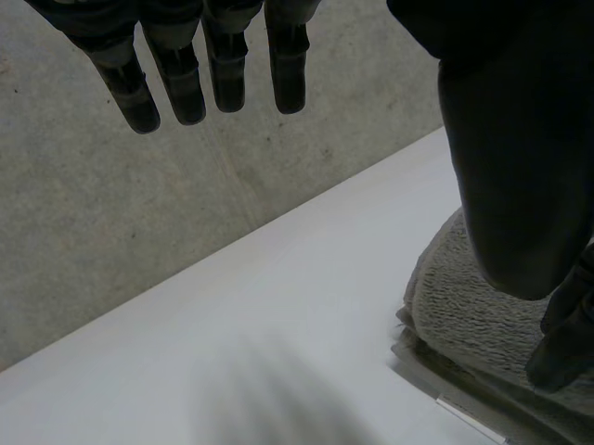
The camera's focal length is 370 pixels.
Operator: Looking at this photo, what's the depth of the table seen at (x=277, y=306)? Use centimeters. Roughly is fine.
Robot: 46cm
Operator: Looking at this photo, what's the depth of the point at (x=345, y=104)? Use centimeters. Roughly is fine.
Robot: 79cm
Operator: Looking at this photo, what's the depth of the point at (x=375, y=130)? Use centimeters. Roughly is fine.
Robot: 83cm
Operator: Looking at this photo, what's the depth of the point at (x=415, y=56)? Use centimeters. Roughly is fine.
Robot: 85cm
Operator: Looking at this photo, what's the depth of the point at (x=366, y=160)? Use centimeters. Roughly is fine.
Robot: 83cm
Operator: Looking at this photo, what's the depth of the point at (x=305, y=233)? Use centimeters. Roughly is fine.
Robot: 63cm
